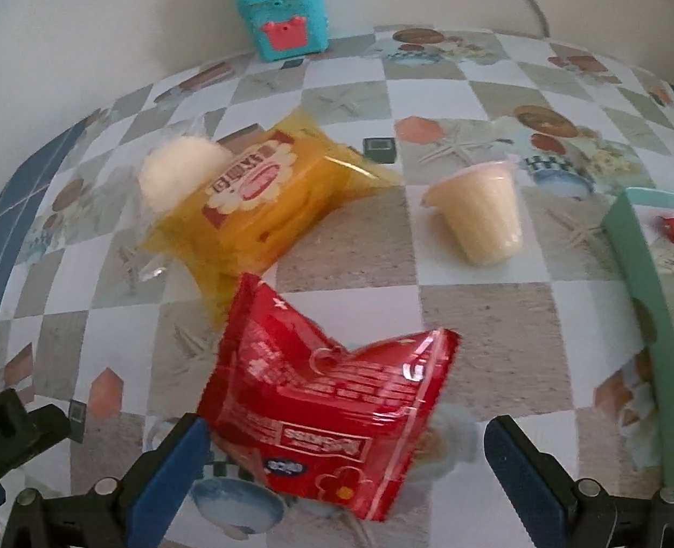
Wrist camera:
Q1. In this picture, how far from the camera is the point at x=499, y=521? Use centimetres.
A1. Around 9 centimetres.

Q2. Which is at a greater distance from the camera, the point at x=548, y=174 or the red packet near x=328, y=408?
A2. The point at x=548, y=174 is the more distant one.

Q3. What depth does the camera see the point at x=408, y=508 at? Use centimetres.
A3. Looks like 10 centimetres.

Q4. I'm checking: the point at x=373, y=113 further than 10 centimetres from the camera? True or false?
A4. True

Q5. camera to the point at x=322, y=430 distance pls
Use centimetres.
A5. Close to 9 centimetres.

